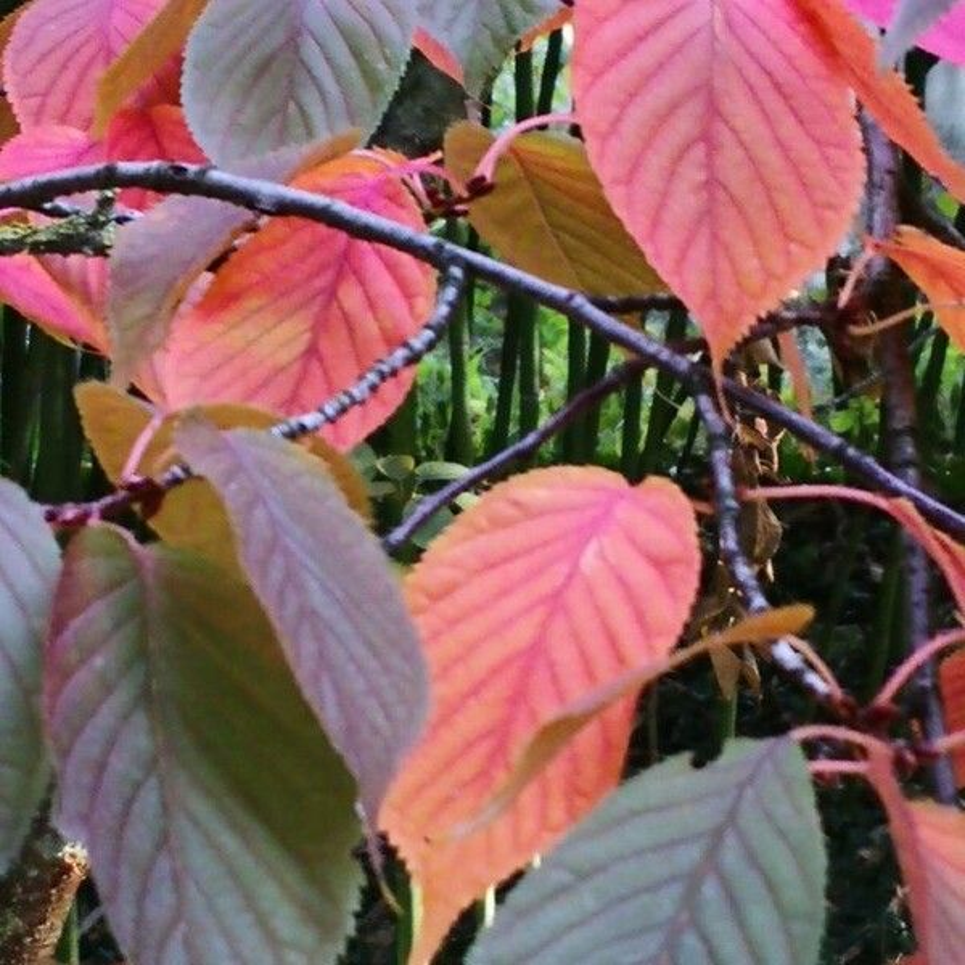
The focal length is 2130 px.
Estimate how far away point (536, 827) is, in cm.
40.3
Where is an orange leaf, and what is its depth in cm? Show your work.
Pixel: (531, 660)
Edges: (415, 959), (613, 476)
Size in pixels = sqrt((613 - 415)^2 + (959 - 476)^2) = 522 px
Real size: about 10.1 cm
Depth = focal length * real size / size in pixels = 2130 * 10.1 / 522 = 41.2 cm
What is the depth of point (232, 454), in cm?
38.2
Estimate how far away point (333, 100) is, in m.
0.566
